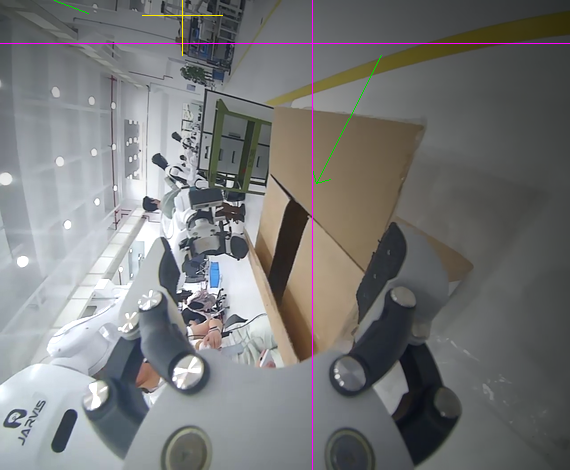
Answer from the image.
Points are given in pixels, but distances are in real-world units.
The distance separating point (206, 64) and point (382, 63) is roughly 5.48 m.
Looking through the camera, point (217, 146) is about 1.75 m away.
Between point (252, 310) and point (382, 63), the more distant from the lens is point (252, 310).
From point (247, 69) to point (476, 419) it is 4.73 m.
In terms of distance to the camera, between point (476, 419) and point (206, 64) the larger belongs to point (206, 64).
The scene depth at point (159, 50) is 4.75 m.
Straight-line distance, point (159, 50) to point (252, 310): 6.16 m.
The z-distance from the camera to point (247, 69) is 3.73 m.
